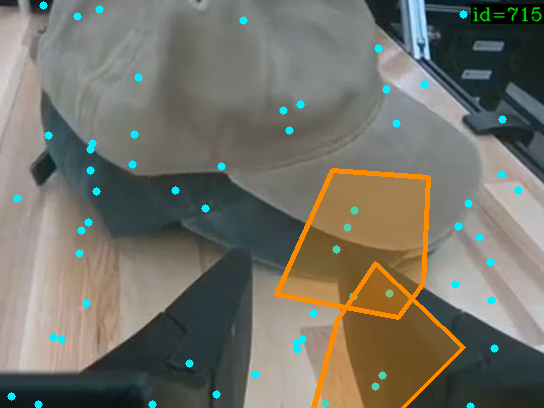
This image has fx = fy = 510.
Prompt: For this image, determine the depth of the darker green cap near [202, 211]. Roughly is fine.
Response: about 270mm

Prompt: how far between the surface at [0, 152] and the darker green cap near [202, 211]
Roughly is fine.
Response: about 165mm

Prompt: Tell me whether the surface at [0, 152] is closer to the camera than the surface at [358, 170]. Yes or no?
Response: no

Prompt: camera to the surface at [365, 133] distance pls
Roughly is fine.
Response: about 272mm

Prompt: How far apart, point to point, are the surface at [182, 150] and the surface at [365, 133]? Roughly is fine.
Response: about 100mm

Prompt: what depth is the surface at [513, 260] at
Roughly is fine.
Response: about 326mm

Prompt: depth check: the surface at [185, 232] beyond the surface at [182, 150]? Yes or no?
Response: yes

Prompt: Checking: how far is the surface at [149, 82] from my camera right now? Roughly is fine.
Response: about 215mm

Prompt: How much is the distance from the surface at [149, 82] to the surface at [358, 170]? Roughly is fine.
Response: about 117mm

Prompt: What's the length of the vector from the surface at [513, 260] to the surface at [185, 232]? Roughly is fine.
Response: about 205mm

